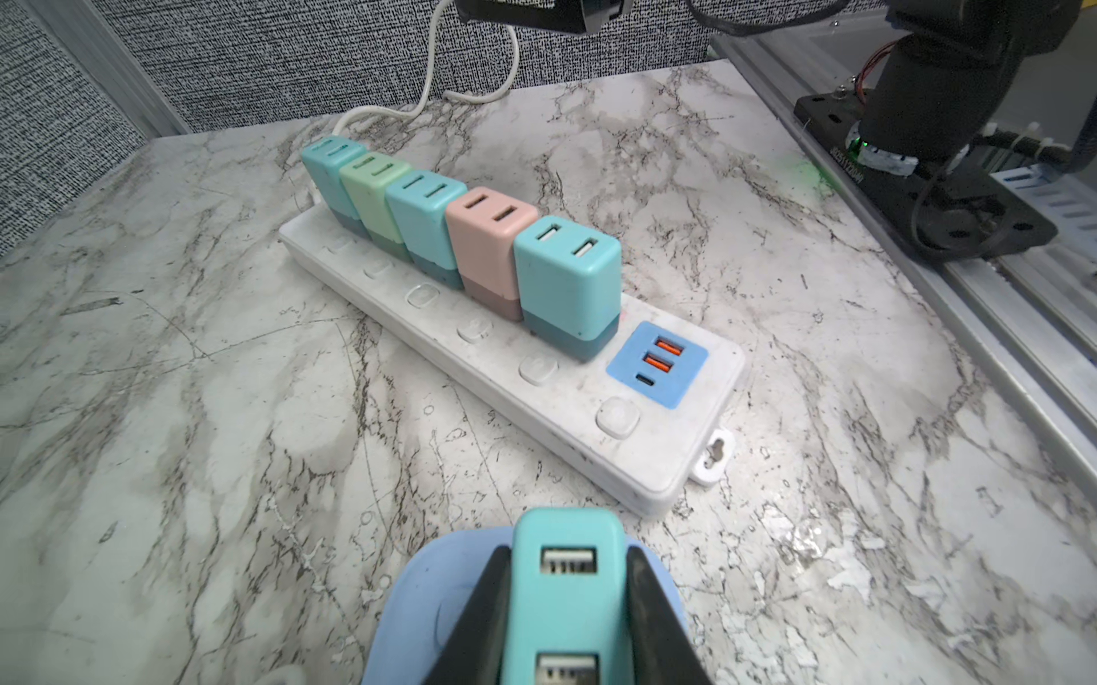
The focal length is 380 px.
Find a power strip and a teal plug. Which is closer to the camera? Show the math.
Power strip: at (634, 443), depth ≈ 13.8 cm
Teal plug: at (569, 643), depth ≈ 6.5 cm
Compare the depths: 6.5 < 13.8
Closer to the camera: teal plug
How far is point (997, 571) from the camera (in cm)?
13.3
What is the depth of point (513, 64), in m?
0.44
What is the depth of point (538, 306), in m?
0.15
